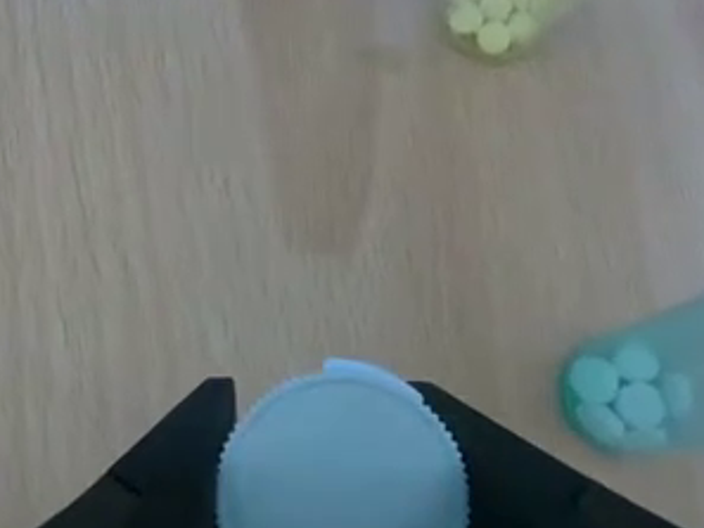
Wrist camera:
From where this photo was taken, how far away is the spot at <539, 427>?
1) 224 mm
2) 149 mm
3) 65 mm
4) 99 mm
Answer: 2) 149 mm
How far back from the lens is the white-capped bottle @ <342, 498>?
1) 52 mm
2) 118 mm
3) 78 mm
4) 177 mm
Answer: 3) 78 mm
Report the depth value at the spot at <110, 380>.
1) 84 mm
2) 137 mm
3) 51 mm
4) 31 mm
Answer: 2) 137 mm
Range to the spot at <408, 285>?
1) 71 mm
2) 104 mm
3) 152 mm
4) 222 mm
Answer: 3) 152 mm
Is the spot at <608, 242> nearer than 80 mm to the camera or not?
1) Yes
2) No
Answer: 2) No
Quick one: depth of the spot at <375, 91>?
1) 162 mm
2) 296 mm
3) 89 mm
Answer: 1) 162 mm
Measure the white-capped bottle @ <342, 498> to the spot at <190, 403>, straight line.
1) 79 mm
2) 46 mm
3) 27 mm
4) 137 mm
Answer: 3) 27 mm
